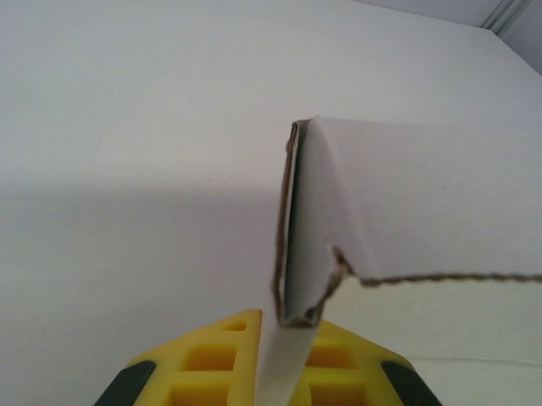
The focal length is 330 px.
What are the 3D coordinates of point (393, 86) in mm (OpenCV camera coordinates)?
(146, -136, 386)

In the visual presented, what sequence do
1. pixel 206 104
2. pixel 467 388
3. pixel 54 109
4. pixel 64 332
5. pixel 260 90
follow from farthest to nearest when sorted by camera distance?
pixel 260 90
pixel 206 104
pixel 54 109
pixel 467 388
pixel 64 332

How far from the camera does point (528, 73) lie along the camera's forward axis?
1.798 feet

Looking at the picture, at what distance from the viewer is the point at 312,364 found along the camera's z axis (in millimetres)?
71

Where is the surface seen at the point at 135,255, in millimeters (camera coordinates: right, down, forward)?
(-75, 29, 186)

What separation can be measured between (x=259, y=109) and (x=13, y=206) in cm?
19.1

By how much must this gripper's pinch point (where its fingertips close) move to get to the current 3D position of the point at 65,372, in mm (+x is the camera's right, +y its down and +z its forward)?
(-92, 41, 54)

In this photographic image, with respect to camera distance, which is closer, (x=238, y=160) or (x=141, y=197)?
(x=141, y=197)

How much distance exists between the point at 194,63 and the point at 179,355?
0.943 ft

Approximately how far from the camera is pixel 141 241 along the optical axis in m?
0.191

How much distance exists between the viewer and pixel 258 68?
32.6 centimetres

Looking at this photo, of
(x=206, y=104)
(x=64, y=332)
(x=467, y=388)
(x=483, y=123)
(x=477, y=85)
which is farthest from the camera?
(x=477, y=85)

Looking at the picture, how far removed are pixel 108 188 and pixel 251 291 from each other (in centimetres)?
10.8

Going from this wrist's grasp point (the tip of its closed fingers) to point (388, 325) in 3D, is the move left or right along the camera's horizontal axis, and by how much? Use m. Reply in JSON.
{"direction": "right", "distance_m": 0.074}

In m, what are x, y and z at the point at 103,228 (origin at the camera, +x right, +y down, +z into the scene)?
(-0.094, 0.015, 0.189)

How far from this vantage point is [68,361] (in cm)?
14.9

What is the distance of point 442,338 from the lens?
21.3 cm

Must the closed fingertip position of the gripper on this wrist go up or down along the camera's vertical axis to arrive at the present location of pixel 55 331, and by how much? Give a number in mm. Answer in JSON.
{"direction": "down", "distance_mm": 26}

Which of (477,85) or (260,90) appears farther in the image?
(477,85)

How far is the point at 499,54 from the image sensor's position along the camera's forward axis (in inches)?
22.09

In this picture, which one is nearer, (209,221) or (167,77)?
(209,221)

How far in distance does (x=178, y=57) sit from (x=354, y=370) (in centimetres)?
30.3

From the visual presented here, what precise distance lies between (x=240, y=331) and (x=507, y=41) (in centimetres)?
82.4

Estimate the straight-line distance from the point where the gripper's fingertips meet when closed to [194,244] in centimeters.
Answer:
11.7

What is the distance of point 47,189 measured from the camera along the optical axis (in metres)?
0.192

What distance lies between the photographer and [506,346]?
0.732 feet

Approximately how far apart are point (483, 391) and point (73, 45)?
38.5 centimetres
